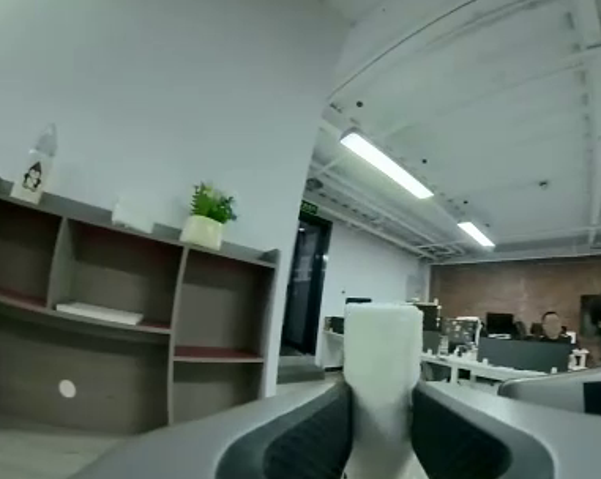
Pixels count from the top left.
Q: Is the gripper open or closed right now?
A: Closed on a white object
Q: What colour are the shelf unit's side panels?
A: Grey
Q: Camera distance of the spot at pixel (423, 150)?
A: About 207 centimeters.
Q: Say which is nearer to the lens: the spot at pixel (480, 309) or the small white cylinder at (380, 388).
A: The small white cylinder at (380, 388).
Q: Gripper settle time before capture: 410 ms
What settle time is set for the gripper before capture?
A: 410 ms
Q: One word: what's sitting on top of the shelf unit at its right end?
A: Plant
